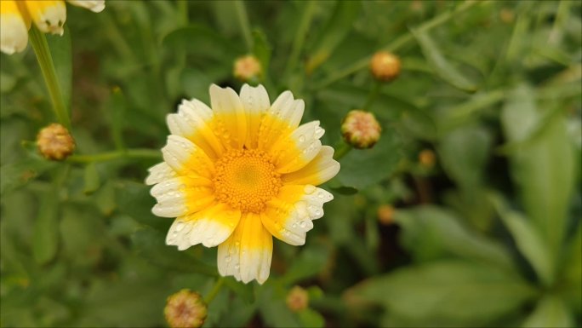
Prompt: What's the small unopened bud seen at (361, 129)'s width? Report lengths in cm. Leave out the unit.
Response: 1.2

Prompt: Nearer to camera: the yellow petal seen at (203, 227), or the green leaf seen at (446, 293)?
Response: yellow petal

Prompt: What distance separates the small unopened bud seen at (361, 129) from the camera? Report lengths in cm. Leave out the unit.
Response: 28.6

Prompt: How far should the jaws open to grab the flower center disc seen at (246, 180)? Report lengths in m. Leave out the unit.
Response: 0.019

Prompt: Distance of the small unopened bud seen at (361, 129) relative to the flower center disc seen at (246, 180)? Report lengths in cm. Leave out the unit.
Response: 4.0

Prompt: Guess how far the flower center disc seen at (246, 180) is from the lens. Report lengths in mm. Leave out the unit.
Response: 272

